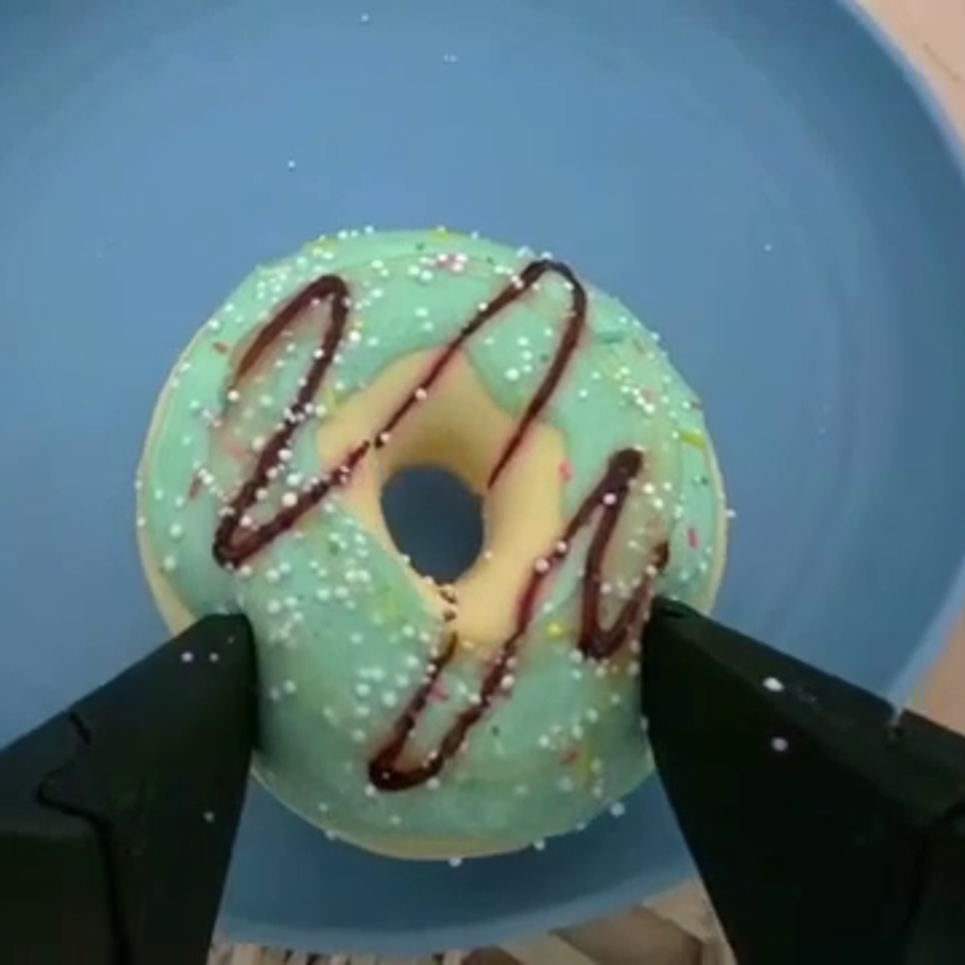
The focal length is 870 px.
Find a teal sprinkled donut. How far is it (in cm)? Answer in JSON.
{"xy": [406, 349], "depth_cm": 10.5}
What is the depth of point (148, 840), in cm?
6.6
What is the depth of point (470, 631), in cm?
9.7
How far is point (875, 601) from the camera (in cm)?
11.9
